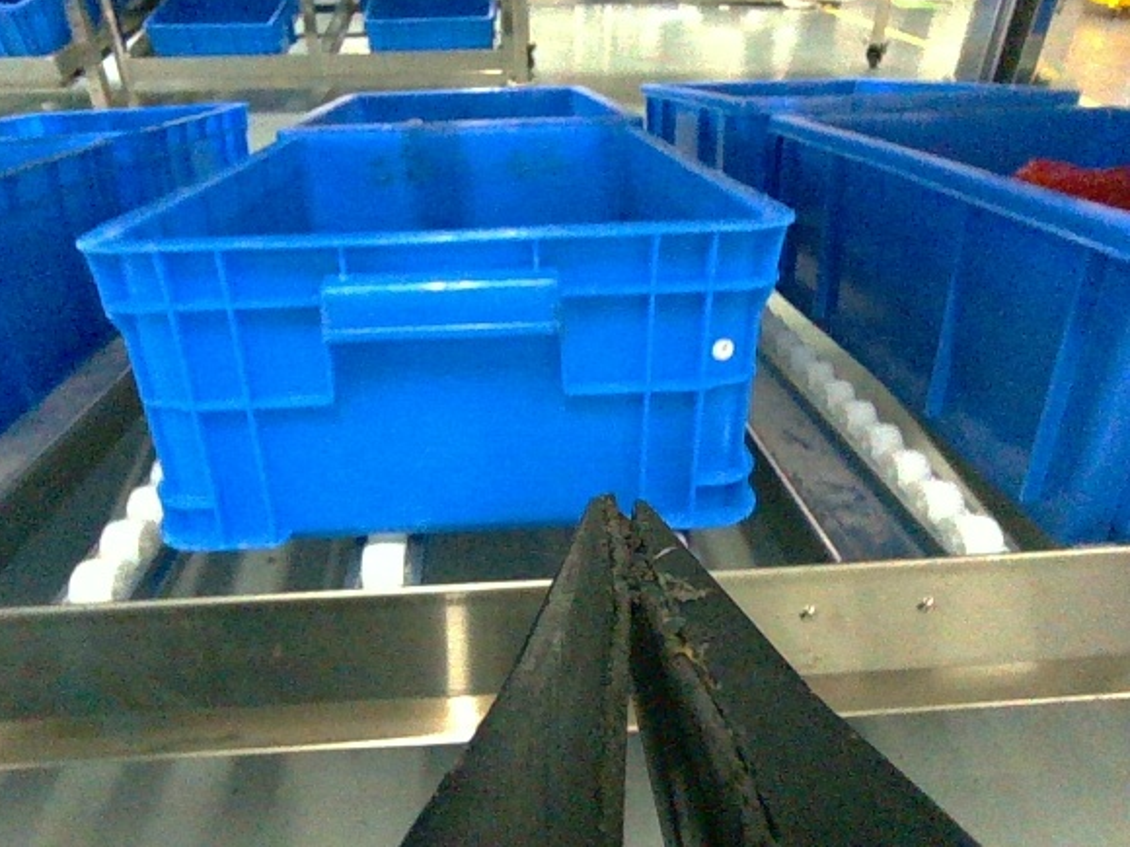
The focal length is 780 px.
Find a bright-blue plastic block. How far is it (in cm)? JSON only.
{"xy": [443, 326], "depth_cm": 33.1}
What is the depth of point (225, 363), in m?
0.35
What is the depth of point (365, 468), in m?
0.37
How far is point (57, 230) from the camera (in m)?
0.62
